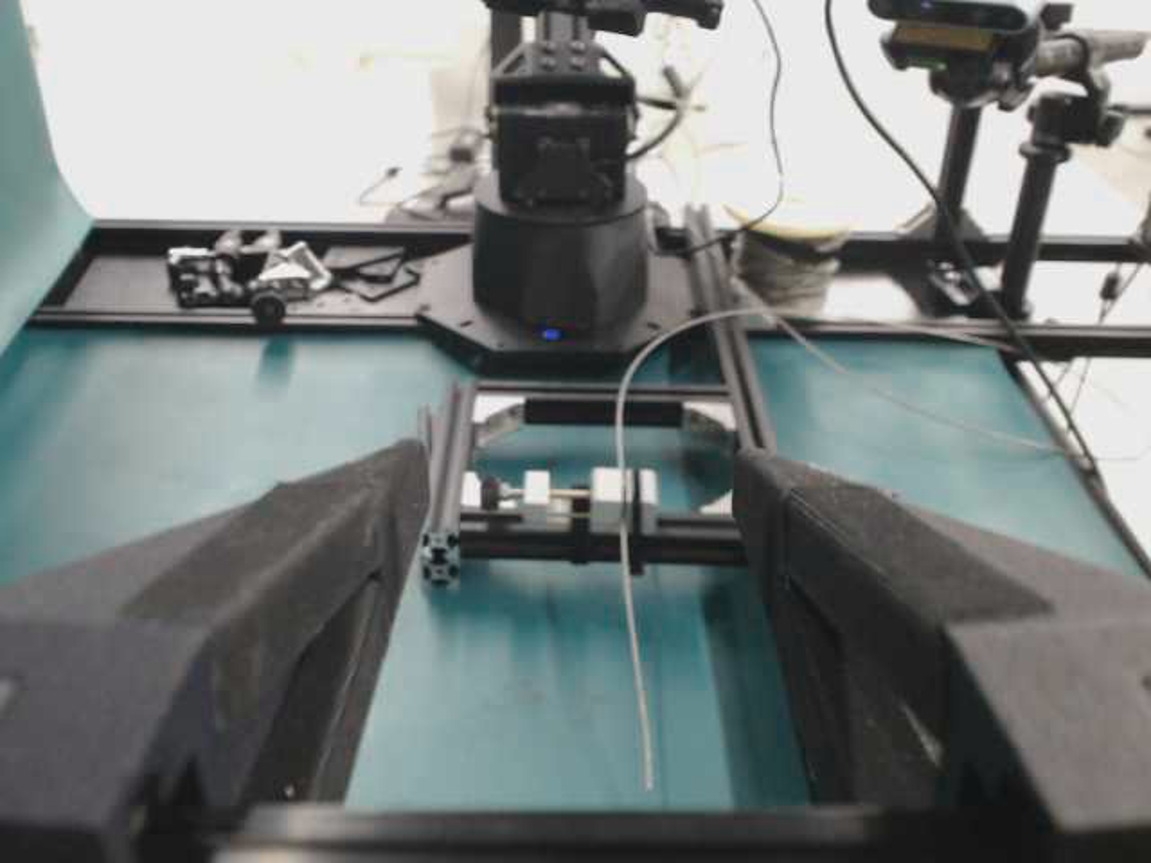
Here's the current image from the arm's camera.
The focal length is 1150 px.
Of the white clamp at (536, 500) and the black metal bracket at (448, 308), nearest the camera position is the white clamp.
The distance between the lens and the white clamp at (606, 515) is 54.4 cm.
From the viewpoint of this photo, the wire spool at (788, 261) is 81.8 cm away.
